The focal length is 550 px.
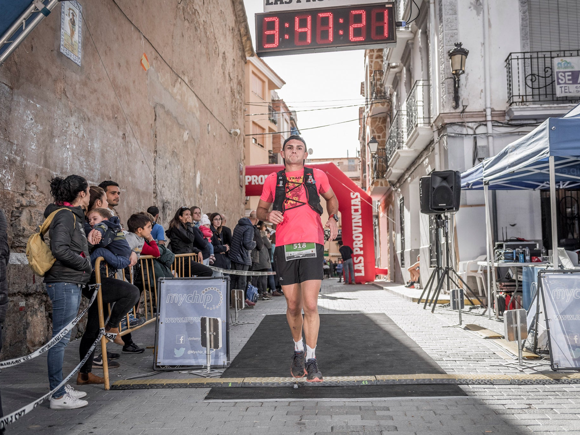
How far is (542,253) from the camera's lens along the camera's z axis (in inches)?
365

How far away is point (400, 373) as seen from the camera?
4.91 metres

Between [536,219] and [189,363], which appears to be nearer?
[189,363]

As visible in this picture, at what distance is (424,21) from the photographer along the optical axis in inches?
572

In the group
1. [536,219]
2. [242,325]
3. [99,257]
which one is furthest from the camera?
[536,219]

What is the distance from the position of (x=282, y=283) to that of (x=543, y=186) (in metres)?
7.22

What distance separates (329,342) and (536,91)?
8.50m

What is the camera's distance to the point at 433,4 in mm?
13088

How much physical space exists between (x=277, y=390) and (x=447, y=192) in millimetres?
6151

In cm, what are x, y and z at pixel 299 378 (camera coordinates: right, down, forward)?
(8, 139, 473)

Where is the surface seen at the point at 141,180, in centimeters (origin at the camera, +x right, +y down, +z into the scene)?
(-284, -72, 1058)

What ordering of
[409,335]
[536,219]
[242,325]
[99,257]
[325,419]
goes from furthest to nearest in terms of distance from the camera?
[536,219] > [242,325] > [409,335] > [99,257] > [325,419]

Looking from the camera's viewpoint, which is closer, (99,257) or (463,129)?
(99,257)

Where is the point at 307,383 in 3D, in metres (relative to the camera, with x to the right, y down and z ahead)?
(0.15, 1.40, 4.62)

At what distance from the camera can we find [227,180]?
19301 millimetres

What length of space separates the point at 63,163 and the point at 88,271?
11.3 ft

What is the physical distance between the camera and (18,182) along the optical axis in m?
6.25

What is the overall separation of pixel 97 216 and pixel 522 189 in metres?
8.17

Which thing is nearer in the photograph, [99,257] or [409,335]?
[99,257]

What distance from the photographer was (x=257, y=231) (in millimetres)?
12655

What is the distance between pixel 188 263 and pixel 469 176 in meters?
5.10

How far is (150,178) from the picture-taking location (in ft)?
36.4

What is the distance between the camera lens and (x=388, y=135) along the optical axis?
21.6 meters
